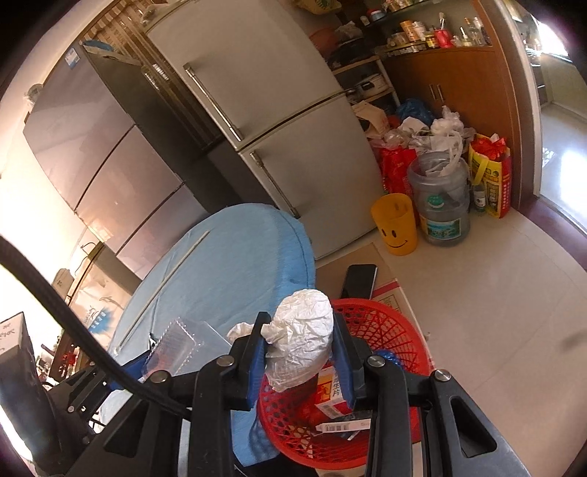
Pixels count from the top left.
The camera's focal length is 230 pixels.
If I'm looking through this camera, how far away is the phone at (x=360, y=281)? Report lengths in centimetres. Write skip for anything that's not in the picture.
Around 48.4 cm
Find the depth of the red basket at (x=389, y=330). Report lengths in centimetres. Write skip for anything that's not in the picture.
Around 29.6 cm
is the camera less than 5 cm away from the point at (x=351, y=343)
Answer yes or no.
No
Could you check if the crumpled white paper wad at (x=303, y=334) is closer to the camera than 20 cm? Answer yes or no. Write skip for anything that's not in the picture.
Yes
